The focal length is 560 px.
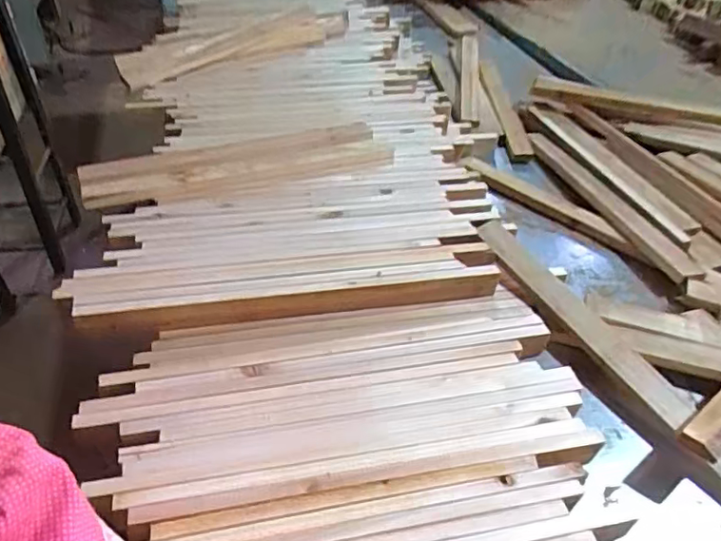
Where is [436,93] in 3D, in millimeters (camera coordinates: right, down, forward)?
(155, -372, 1289)

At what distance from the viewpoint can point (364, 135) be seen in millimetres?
995

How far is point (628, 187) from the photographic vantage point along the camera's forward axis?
1035mm

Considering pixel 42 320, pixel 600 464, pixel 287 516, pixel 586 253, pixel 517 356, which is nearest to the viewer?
pixel 287 516

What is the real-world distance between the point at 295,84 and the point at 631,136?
2.179 feet

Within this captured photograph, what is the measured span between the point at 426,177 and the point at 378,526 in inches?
23.11

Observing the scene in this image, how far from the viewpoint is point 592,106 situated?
1245 millimetres

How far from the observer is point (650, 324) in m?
0.74

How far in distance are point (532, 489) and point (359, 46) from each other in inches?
44.23

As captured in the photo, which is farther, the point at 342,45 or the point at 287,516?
the point at 342,45

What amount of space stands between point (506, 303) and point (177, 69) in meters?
0.85

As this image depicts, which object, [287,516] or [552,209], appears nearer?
[287,516]

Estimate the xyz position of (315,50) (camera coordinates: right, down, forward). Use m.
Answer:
(-0.111, -0.492, 1.349)

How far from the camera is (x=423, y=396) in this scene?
61.3 centimetres

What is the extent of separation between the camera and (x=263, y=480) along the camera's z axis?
1.706 feet

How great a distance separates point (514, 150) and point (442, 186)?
300 millimetres

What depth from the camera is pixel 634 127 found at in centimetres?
117.5

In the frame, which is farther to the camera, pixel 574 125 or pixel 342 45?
pixel 342 45

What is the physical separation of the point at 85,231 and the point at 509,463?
1.77 metres

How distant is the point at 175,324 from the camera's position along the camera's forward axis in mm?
667

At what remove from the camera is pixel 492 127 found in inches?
47.28

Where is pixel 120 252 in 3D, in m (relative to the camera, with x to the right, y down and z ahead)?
(-0.320, -0.022, 0.725)

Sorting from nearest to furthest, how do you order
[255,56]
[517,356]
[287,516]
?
1. [287,516]
2. [517,356]
3. [255,56]
